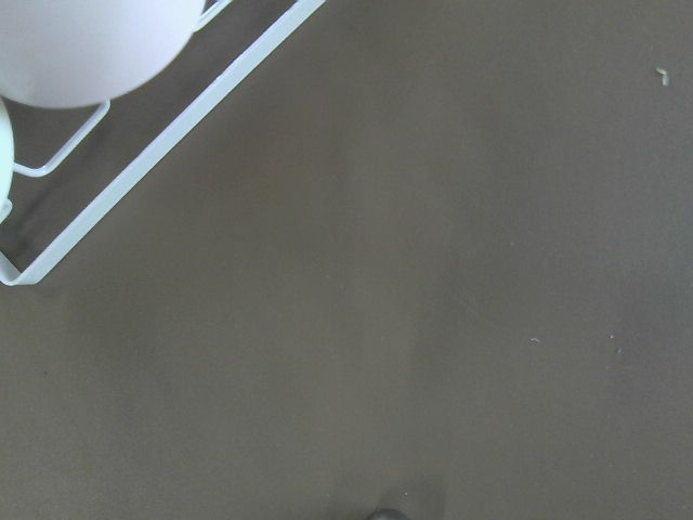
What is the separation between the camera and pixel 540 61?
0.21 metres

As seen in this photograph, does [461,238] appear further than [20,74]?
Yes

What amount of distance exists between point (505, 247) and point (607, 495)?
0.371 feet

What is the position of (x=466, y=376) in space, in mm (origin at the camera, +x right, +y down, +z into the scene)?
(51, 48, 215)

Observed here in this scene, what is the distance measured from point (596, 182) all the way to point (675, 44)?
0.222 ft

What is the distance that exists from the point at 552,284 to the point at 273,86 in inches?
5.81

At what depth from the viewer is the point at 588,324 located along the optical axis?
8.38 inches

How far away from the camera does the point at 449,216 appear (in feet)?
0.71

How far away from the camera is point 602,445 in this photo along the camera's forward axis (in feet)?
0.69

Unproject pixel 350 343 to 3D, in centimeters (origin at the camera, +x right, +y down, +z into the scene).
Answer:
(0.1, 3.5, 21.7)

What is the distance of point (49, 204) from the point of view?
0.728 ft

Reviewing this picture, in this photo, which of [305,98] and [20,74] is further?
[305,98]

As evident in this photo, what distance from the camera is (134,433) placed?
22.1 cm

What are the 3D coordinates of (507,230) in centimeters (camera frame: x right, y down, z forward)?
(6.8, -1.4, 21.5)

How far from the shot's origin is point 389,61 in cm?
21.8

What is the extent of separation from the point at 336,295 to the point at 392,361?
0.04m

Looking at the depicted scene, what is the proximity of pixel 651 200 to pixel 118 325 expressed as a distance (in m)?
0.24

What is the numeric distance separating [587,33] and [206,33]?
16.4cm

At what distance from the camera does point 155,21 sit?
125 millimetres

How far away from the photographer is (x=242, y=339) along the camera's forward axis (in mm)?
219
